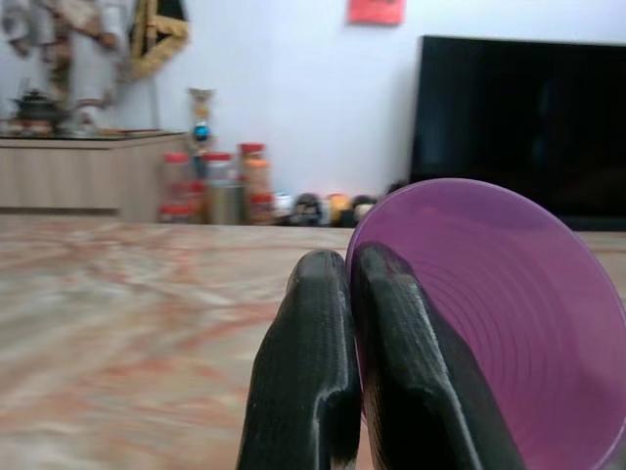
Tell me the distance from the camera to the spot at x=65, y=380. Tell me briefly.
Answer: I'd estimate 35.4cm.
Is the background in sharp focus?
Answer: No, the background is blurry, while the gripper fingers in front look clearer.
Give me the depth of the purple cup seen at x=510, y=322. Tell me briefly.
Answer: Roughly 12.1cm.
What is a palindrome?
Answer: A palindrome is a word or phrase that reads the same forwards and backwards, such as "level".
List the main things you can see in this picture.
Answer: Gripper fingers, purple cup, marbled surface, TV-like black screen, cabinet, red-lidded jars
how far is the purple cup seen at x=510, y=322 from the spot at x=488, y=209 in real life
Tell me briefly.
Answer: 3.6cm
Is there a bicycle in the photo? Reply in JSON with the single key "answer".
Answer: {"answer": "no"}
